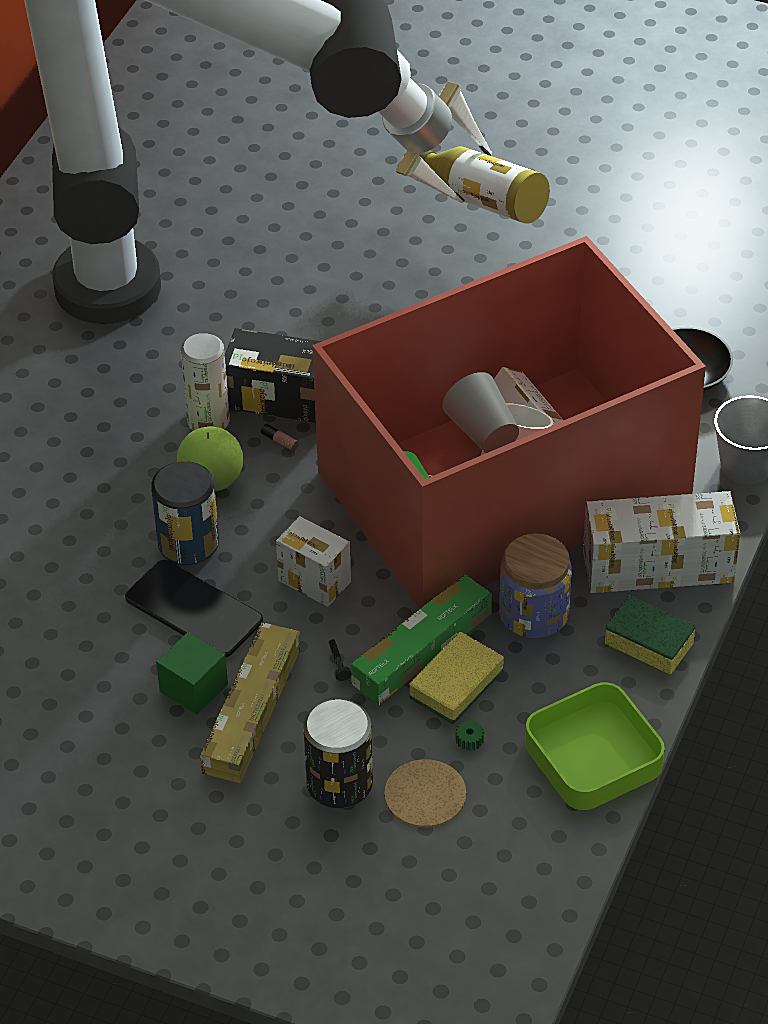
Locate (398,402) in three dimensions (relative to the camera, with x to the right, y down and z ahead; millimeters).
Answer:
(18, -134, 3354)

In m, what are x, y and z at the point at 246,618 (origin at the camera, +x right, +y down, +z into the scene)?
(-0.161, 0.125, 3.212)

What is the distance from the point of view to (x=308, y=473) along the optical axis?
3.378 meters

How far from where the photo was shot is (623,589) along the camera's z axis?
324.1 cm

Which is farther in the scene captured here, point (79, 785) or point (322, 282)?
point (322, 282)

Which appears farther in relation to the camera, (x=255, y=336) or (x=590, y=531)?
(x=255, y=336)

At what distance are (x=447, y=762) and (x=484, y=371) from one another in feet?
1.837

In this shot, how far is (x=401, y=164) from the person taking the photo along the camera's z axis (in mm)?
3420

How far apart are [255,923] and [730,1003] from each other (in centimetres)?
114.6

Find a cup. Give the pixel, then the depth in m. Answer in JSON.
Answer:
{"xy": [481, 411], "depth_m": 3.169}

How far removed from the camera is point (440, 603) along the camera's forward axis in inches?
125.34

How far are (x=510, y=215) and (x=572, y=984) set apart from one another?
1.048 metres

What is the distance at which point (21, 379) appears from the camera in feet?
11.463

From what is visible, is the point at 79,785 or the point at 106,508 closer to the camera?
the point at 79,785

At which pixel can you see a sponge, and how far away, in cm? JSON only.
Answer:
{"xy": [456, 677], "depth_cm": 312.3}

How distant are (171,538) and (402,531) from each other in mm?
281

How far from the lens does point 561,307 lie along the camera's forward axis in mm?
3391

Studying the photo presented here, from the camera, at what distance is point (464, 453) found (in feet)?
11.131

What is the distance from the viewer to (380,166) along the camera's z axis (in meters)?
3.761
